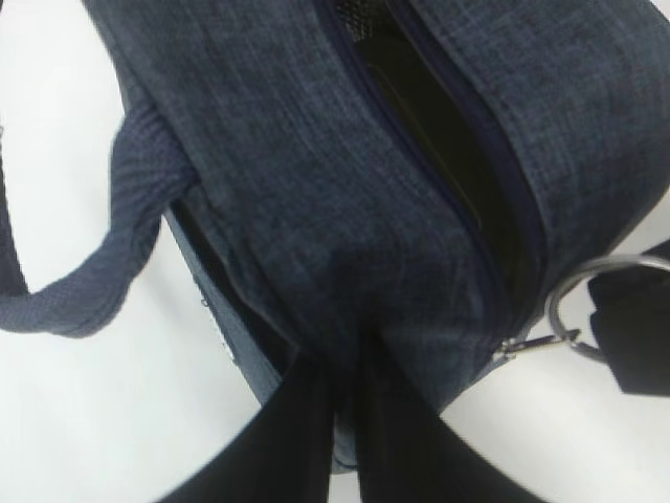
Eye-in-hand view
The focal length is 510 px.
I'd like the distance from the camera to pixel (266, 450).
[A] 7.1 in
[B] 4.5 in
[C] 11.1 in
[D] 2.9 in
D
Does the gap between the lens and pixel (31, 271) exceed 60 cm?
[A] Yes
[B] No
B
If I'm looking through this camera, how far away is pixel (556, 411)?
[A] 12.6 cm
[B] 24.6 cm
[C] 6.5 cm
B
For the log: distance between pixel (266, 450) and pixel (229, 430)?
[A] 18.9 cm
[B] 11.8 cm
A
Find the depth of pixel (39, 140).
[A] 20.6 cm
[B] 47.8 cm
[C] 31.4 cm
C
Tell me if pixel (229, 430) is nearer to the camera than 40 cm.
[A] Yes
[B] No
A
